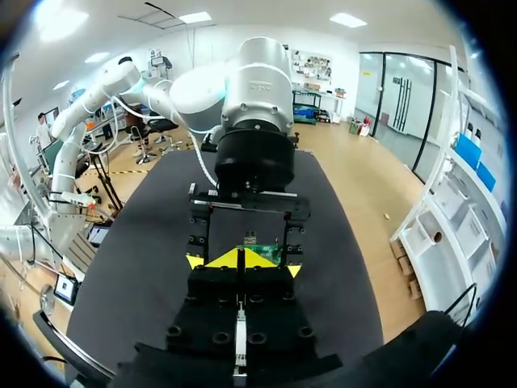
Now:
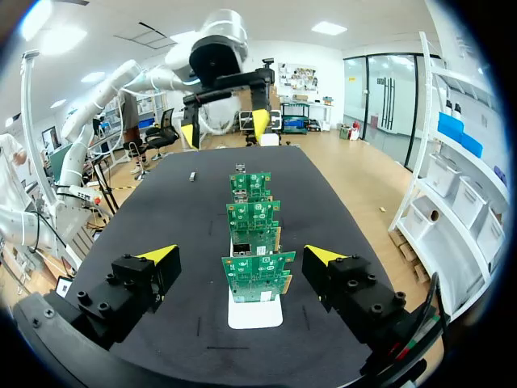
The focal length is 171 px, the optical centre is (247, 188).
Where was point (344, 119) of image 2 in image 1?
[355, 112]
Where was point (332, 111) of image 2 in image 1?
[343, 104]
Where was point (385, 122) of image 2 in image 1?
[397, 123]
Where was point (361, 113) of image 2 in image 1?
[373, 109]
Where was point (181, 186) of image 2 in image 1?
[179, 201]
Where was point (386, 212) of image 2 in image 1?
[390, 220]
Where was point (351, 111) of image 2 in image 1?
[363, 106]
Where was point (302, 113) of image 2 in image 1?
[313, 103]
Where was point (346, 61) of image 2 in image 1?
[362, 55]
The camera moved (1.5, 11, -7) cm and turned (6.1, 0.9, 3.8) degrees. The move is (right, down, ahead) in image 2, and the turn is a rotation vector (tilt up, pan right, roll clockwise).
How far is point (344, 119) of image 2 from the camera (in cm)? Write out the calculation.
In image 1: (355, 112)
Lens distortion: too large to triangulate
Depth by eye ≈ 403.5 cm
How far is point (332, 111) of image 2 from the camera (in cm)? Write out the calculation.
In image 1: (343, 104)
Lens distortion: too large to triangulate
Depth by eye ≈ 390.7 cm
